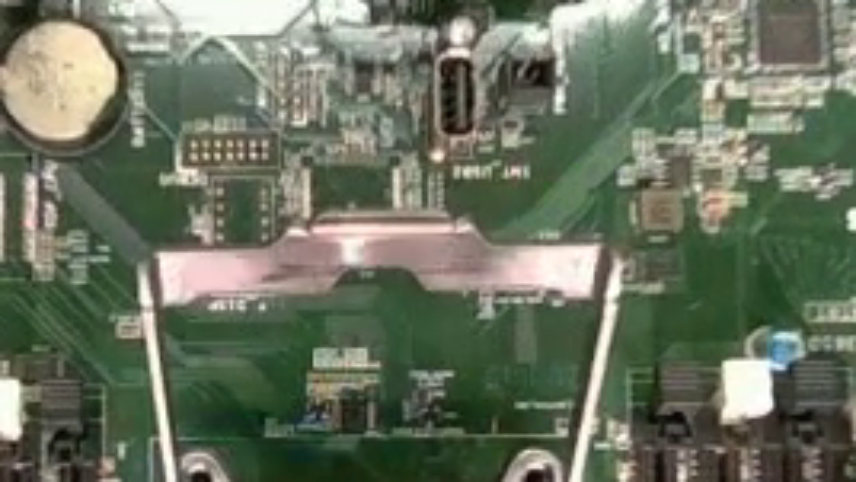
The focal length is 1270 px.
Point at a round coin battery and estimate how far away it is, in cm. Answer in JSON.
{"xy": [62, 84], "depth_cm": 20.9}
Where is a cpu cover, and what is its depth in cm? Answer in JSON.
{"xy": [375, 244], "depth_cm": 15.5}
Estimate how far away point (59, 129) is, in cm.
20.8
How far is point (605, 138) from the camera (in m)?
0.212
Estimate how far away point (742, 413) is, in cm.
19.2
